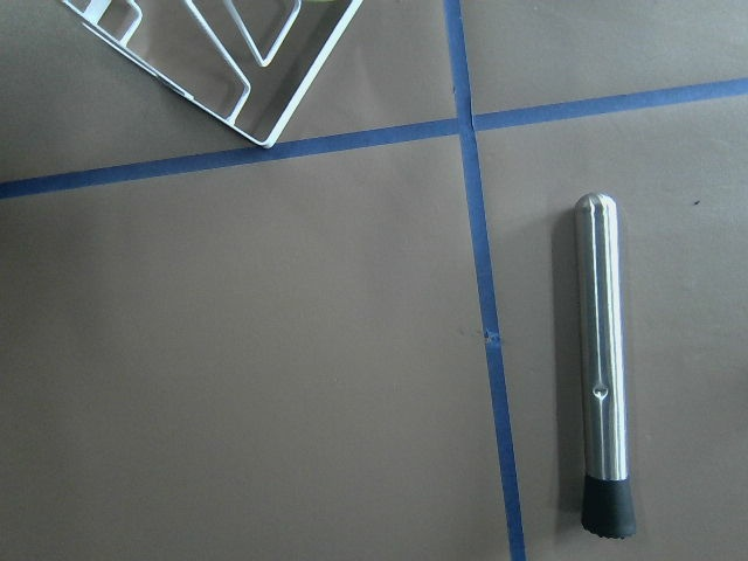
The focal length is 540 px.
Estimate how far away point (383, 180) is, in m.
0.33
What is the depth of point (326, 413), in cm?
34.6
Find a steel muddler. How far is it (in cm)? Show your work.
Pixel: (600, 362)
Opposite edges: (601, 194), (608, 536)
Size in the image = sqrt((608 - 601)^2 + (536 - 194)^2) = 342 px
Physical size: about 20.7 cm
Distance = focal length * physical size / size in the image = 540 * 20.7 / 342 = 32.7 cm
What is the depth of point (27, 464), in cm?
34.7
